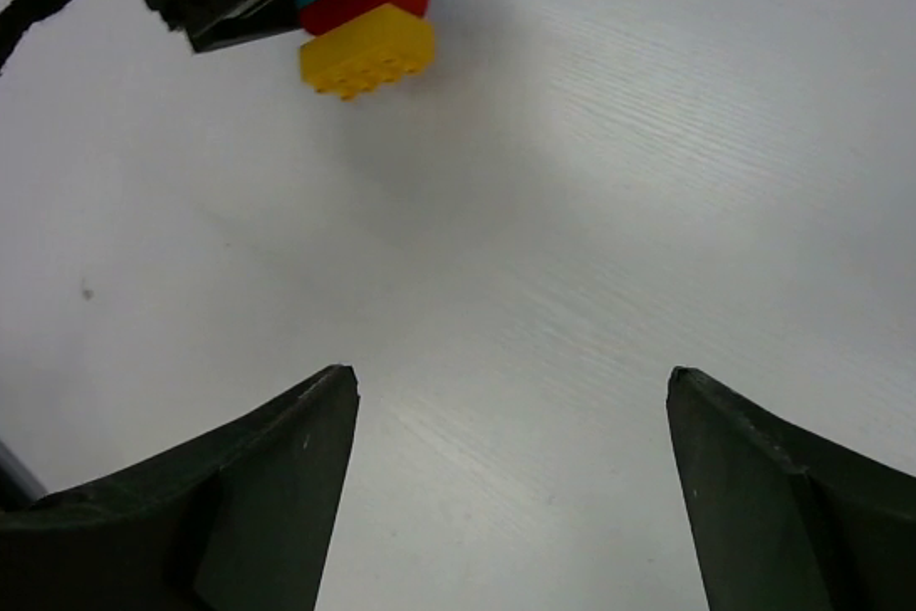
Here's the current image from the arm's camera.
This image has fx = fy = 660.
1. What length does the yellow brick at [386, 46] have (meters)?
0.069 meters
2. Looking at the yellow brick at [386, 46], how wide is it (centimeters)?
3.2 centimeters
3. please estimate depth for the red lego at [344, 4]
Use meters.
0.309 meters
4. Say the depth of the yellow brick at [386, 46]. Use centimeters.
29.6 centimeters
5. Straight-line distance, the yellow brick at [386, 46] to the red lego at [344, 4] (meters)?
0.036 meters
